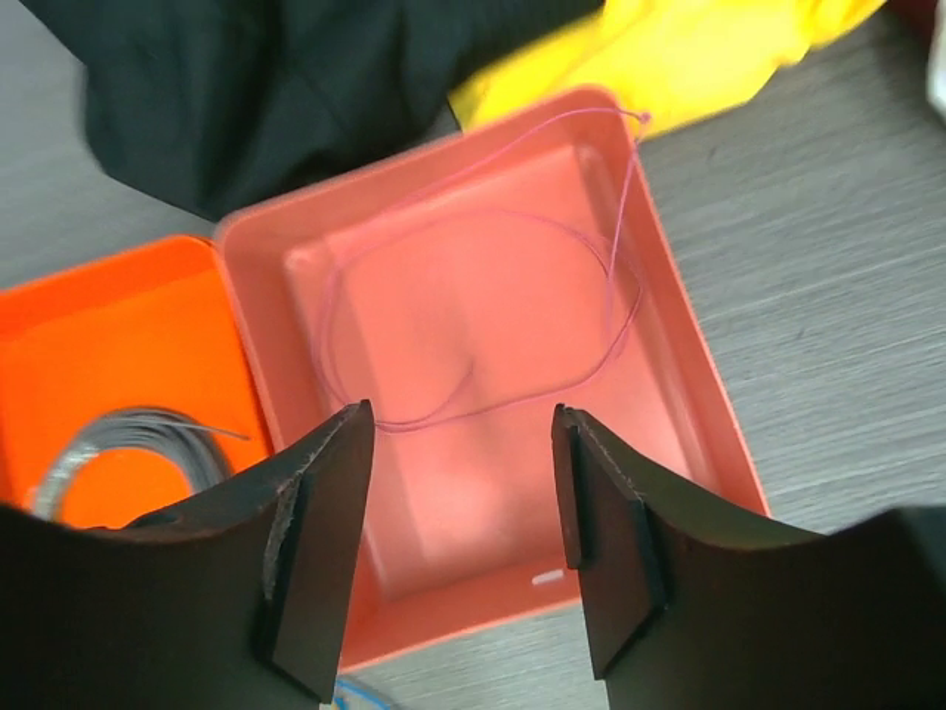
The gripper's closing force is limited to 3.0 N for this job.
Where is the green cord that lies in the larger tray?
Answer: The cord there is pink, not green.
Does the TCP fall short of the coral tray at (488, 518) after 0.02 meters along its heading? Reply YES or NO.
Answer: YES
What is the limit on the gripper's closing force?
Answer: 3.0 N
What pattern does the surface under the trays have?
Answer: Streaky, wood-like grain
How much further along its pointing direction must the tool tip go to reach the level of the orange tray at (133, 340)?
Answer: 0.130 meters
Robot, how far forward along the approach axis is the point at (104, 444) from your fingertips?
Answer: 0.082 meters
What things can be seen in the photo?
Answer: A coral tray with a thin pink cord, an orange tray with a coil of grey cable, black and yellow fabric, and dark gripper fingers.
